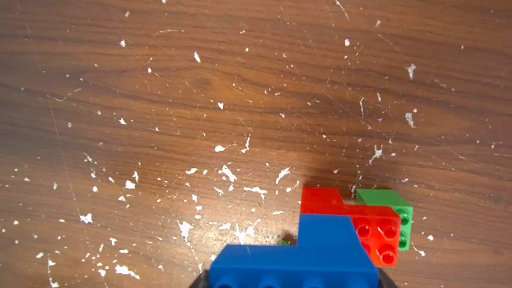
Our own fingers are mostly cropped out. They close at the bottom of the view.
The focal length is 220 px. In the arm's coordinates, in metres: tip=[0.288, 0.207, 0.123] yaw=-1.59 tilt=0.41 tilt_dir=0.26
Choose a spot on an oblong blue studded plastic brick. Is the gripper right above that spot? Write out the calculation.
Oblong blue studded plastic brick: at (269, 286)
Going straight down, the gripper lands at: (287, 284)
Gap right in the image ≈ -0.004 m
Gap up in the image ≈ 0.010 m
Image right, in the arm's axes = (cos(yaw), sin(yaw)) = (cos(-1.59), sin(-1.59)) = (-0.019, -1.000)
Image up, in the arm's axes = (-sin(yaw), cos(yaw)) = (1.000, -0.019)
Move = gap right × image right + gap up × image up = -0.004 × (-0.019, -1.000) + 0.010 × (1.000, -0.019) = (0.010, 0.004) m
Target = tip + move = (0.288, 0.207) + (0.010, 0.004) = (0.298, 0.211) m
Length of the move = √(0.010² + 0.004²) = 0.011 m
Lined up (within 0.02 m)? 0.011 < 0.02, so yes
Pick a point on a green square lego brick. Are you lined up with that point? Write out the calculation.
Green square lego brick: at (368, 197)
Going straight down, the gripper lands at: (287, 284)
Gap right in the image ≈ 0.056 m
Gap up in the image ≈ 0.018 m
Image right, in the arm's axes = (cos(yaw), sin(yaw)) = (cos(-1.59), sin(-1.59)) = (-0.019, -1.000)
Image up, in the arm's axes = (-sin(yaw), cos(yaw)) = (1.000, -0.019)
Move = gap right × image right + gap up × image up = 0.056 × (-0.019, -1.000) + 0.018 × (1.000, -0.019) = (0.017, -0.056) m
Target = tip + move = (0.288, 0.207) + (0.017, -0.056) = (0.305, 0.151) m
Length of the move = √(0.017² + (-0.056)²) = 0.059 m
Lined up (within 0.02 m)? 0.059 ≥ 0.02, so no
